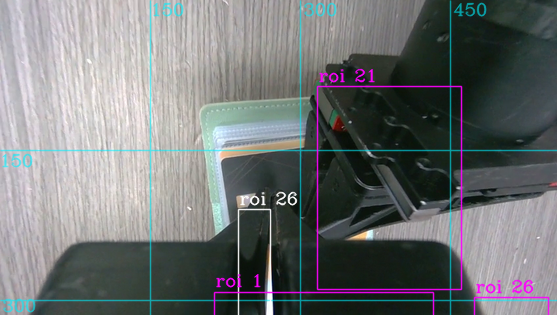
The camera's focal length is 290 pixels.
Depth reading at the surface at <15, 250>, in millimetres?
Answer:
153 mm.
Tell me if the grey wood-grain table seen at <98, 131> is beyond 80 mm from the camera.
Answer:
Yes.
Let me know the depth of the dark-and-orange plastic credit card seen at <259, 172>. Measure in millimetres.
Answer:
153 mm.
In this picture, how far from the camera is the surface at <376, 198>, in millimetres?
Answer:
99 mm.
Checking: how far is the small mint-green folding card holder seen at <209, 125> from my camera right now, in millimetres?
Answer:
150 mm.
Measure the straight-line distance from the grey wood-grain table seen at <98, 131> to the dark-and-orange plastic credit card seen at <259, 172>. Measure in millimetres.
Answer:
88 mm.
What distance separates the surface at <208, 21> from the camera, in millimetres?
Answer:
149 mm.
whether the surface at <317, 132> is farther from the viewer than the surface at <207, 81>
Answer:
No.
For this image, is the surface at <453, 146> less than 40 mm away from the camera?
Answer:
No.
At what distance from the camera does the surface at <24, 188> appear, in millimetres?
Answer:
148 mm.
